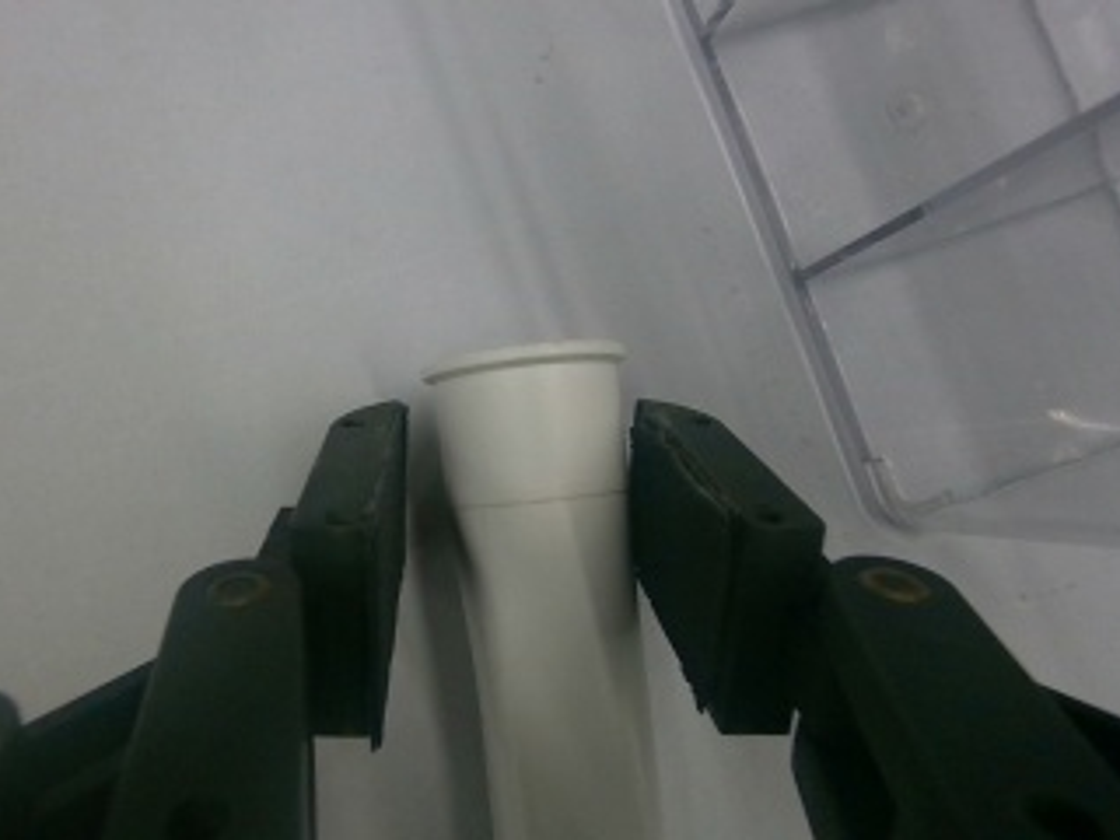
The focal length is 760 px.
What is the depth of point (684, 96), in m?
0.120
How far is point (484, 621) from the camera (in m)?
0.080
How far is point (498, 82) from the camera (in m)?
0.119
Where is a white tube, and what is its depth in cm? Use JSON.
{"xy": [526, 397], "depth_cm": 7.6}
